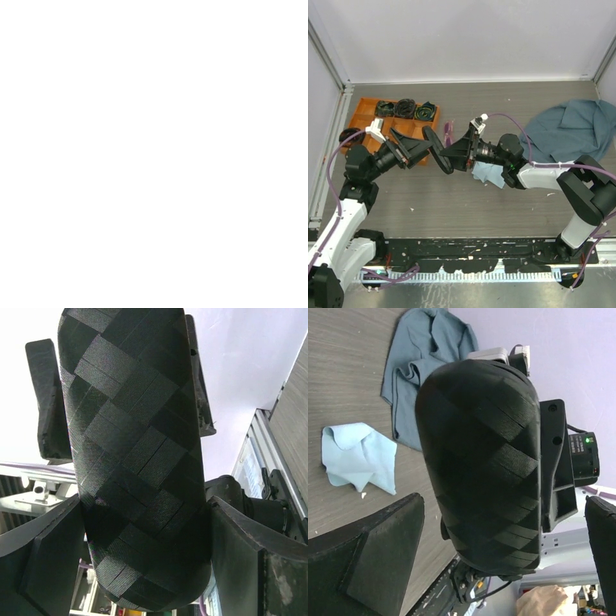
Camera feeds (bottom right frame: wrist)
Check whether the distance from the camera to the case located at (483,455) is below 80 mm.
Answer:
no
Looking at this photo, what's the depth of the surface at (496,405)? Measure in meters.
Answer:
Approximately 0.117 m.
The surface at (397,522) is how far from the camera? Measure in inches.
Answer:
Roughly 4.7 in.
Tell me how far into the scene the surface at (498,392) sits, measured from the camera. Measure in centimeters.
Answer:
It's roughly 11.5 cm from the lens.
